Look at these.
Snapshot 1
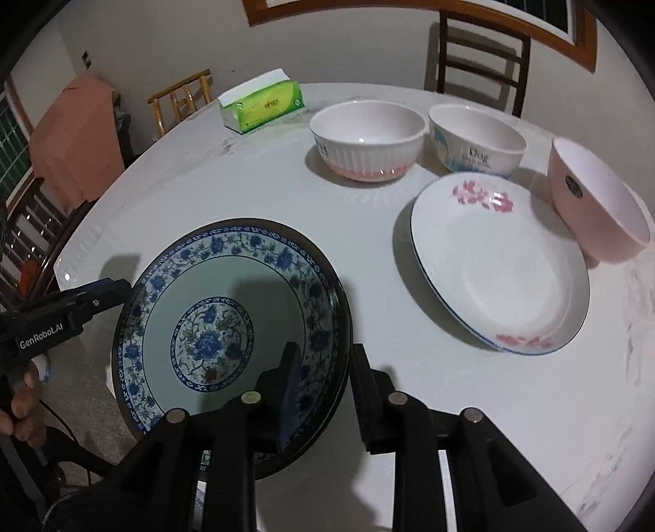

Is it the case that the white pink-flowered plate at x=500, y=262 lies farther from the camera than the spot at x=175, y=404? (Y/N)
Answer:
Y
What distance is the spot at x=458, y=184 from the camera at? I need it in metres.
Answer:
0.194 m
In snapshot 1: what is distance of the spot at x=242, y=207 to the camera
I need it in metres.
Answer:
0.252 m
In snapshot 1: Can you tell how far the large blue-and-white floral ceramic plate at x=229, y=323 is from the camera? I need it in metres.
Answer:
0.172 m
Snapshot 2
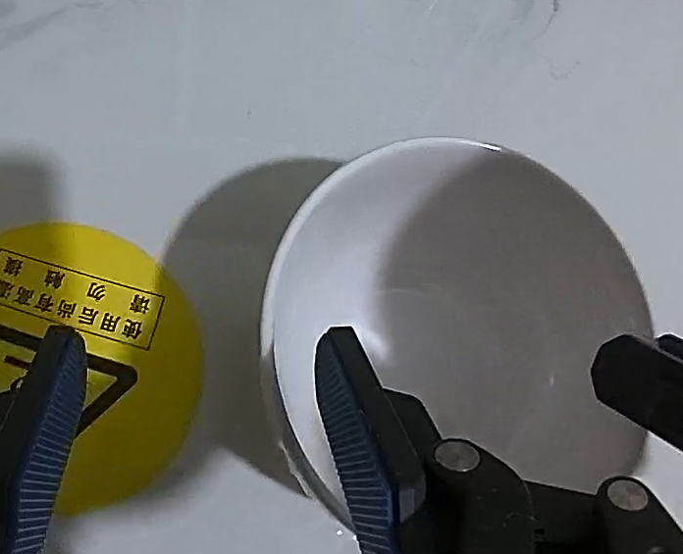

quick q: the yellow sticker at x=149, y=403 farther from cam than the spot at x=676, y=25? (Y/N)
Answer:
N
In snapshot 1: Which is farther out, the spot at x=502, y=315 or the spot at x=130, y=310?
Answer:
the spot at x=130, y=310
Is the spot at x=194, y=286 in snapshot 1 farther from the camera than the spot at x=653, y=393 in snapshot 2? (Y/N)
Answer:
Y
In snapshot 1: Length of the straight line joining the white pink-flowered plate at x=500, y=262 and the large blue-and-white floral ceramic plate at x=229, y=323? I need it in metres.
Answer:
0.222 m
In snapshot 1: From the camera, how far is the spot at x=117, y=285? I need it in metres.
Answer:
0.147 m
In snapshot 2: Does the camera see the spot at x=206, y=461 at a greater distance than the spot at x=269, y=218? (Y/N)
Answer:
N
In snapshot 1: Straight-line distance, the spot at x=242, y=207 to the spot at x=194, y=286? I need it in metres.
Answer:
0.106 m
